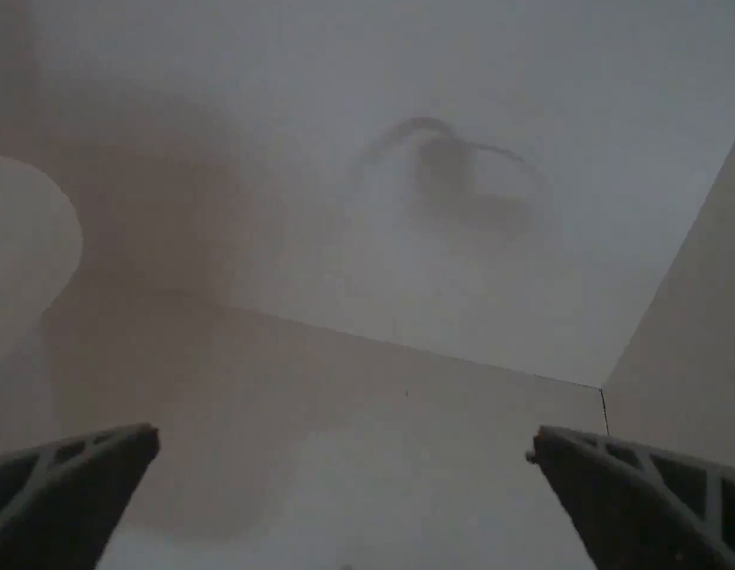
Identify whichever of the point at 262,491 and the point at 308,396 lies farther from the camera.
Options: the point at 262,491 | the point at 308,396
the point at 308,396
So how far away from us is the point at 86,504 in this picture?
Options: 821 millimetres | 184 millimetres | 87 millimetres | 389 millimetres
87 millimetres
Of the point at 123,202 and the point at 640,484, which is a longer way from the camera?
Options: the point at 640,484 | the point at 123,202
the point at 123,202
